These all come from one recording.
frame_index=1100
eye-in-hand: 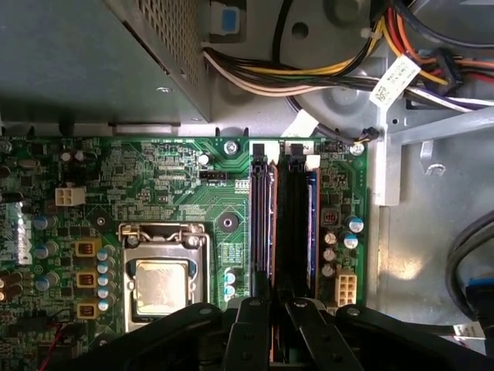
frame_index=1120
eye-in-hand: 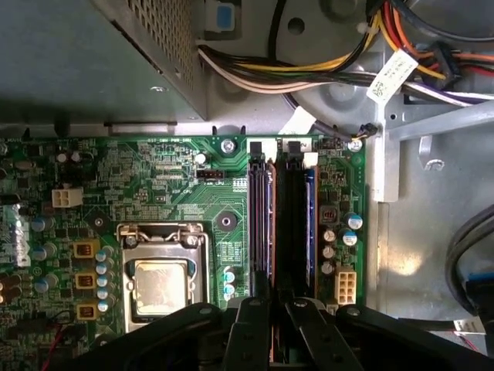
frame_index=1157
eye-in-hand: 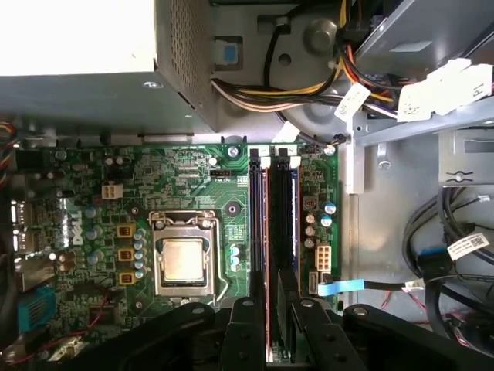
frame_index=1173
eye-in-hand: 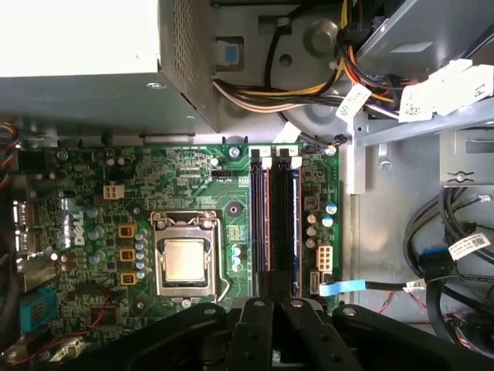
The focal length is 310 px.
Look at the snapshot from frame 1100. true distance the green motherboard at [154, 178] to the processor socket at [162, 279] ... 0.059 meters.
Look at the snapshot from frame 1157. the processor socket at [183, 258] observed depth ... 0.232 meters.
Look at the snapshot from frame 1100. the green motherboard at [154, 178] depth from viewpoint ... 0.178 meters.
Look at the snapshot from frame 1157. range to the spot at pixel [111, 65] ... 0.088 meters.
